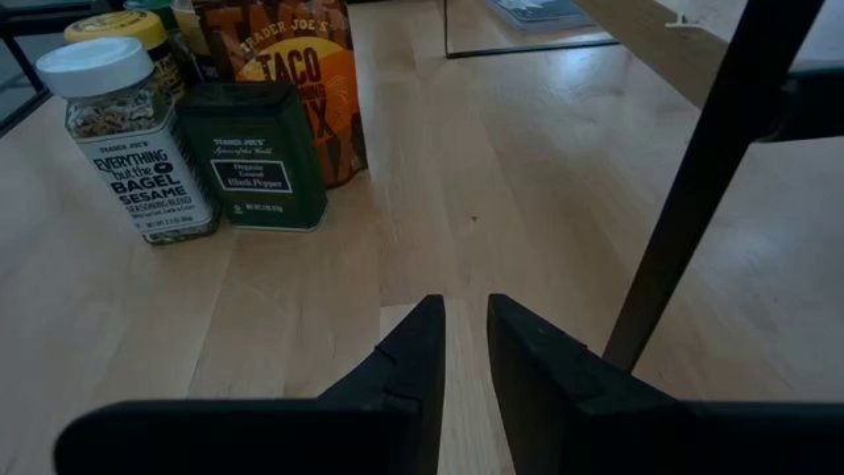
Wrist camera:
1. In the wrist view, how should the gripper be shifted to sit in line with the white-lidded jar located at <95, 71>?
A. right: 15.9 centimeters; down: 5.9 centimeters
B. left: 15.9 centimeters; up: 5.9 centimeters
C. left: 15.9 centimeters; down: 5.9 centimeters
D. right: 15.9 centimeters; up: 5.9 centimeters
B.
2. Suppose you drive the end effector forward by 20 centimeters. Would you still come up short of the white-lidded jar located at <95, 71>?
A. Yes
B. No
B.
